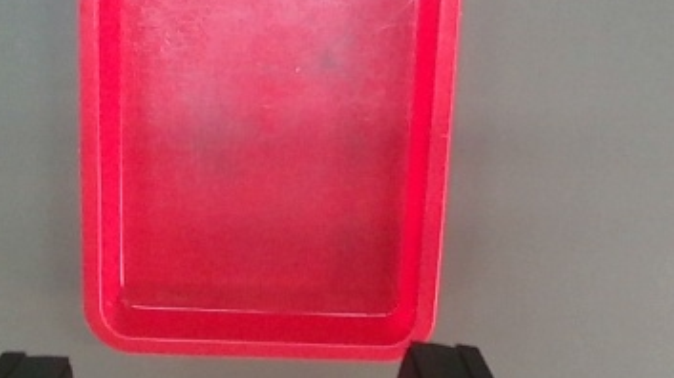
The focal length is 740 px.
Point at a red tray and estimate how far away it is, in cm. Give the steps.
Position in the image: (268, 44)
Edges: (80, 123), (449, 135)
Size in the image = √((449 - 80)² + (135 - 123)²) = 369 px
Actual size ≈ 26.4 cm
Distance from the camera = focal length × actual size / size in the image = 740 × 26.4 / 369 = 52.9 cm
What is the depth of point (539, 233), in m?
0.571
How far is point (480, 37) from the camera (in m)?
0.545
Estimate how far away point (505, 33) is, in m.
0.544
